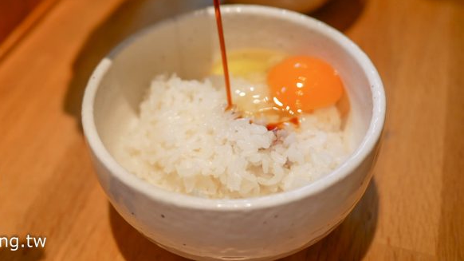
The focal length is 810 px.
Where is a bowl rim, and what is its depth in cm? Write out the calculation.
Position in the image: (247, 201)
Edges: (87, 139), (383, 100)
Span in the image = sqrt((383 - 87)**2 + (139 - 100)**2) = 299 px
Real span ~ 12.7 cm
Depth = focal length * real span / span in the image = 810 * 12.7 / 299 = 34.4 cm
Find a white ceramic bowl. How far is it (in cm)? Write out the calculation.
Position in the image: (230, 216)
Edges: (82, 113), (374, 159)
Span in the image = sqrt((374 - 82)**2 + (159 - 113)**2) = 296 px
Real span ~ 12.8 cm
Depth = focal length * real span / span in the image = 810 * 12.8 / 296 = 35.0 cm
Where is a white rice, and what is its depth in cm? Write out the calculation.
Position in the image: (224, 145)
Edges: (123, 132), (344, 158)
Span in the image = sqrt((344 - 123)**2 + (158 - 132)**2) = 223 px
Real span ~ 10.3 cm
Depth = focal length * real span / span in the image = 810 * 10.3 / 223 = 37.4 cm
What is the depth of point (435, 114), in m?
0.441
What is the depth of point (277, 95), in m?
0.417
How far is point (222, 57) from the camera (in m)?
0.436
